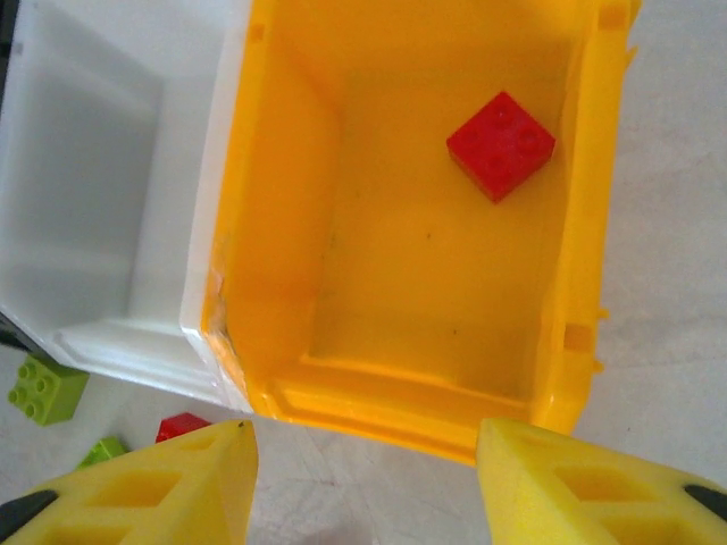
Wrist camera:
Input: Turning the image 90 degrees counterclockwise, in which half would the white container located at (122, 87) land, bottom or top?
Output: bottom
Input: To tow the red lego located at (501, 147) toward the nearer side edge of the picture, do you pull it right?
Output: yes
